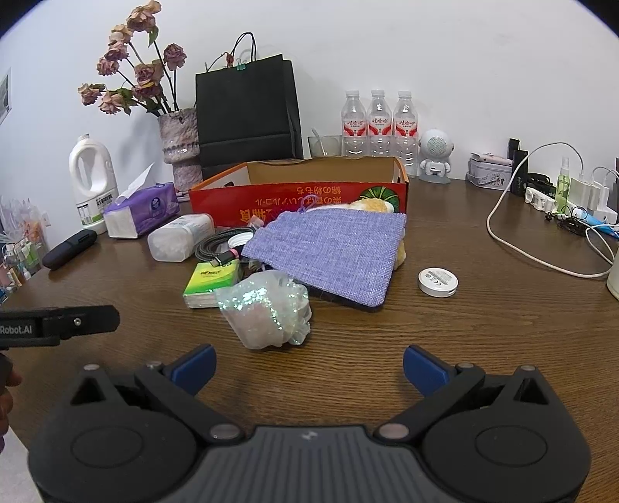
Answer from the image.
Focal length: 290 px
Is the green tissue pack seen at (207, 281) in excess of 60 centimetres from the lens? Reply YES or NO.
NO
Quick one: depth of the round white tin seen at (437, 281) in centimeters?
I'd estimate 25.9 centimetres.
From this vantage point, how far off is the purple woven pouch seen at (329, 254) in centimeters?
About 27.0 centimetres.
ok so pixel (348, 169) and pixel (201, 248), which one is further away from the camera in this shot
pixel (348, 169)
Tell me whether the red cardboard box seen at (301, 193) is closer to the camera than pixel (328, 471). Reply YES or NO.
NO
